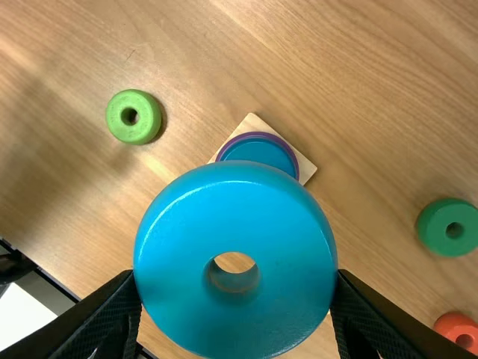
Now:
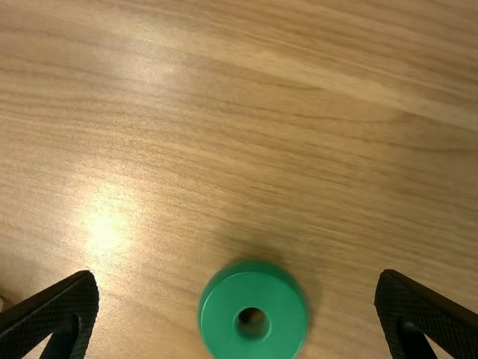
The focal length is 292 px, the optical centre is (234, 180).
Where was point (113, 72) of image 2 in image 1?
[434, 62]
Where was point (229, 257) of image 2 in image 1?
[444, 194]
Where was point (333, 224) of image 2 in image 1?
out of view
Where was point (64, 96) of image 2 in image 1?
[398, 65]
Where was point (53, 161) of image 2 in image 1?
[373, 100]
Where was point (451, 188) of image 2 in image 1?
out of view
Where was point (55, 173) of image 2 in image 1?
[371, 108]
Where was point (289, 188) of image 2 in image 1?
out of view
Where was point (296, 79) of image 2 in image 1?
out of view
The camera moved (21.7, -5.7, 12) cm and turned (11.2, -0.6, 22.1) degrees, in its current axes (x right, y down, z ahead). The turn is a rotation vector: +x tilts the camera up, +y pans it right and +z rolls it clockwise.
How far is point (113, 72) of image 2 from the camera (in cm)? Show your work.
In image 1: (434, 62)
Lens distortion: small
Without the rotation = (434, 62) rotated by (-11.2, 0.6, -22.1) degrees = (378, 62)
Parallax in x = 378 - 113 = 265 px
Pixels from centre = 378 - 234 = 144 px
Depth = (focal length * move right - pixels from centre * move ahead) / parallax = (292 * 21.7 - 144 * 12) / 265 = (6336.4 - 1728) / 265 = 4608.4 / 265 = 17.4 cm
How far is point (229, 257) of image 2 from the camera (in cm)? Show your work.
In image 1: (444, 194)
Lens distortion: small
Without the rotation = (444, 194) rotated by (-11.2, 0.6, -22.1) degrees = (449, 169)
Parallax in x = 449 - 229 = 220 px
Pixels from centre = 449 - 234 = 215 px
Depth = (focal length * move right - pixels from centre * move ahead) / parallax = (292 * 21.7 - 215 * 12) / 220 = (6336.4 - 2580) / 220 = 3756.4 / 220 = 17.1 cm
